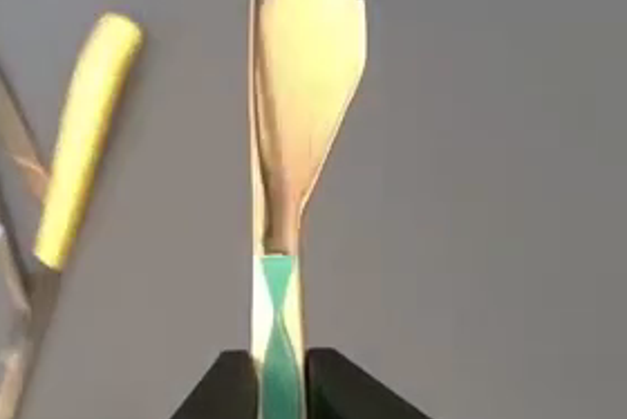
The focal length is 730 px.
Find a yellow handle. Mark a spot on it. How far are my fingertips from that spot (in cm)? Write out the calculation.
Where the fingertips would meet: at (275, 380), depth ≈ 11.0 cm
Yellow handle: at (108, 52), depth ≈ 30.3 cm
Ahead = object depth - fingertip depth = 30.3 - 11.0 = 19.3 cm
Right of the fingertips ≈ -5.2 cm
Down from the fingertips ≈ -10.3 cm
Straight-line distance = √(ahead² + right² + down²) = √(19.3² + (-5.2)² + (-10.3)²) = 22.5 cm
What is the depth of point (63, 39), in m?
0.341
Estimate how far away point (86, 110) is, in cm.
30.7
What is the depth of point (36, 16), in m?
0.353
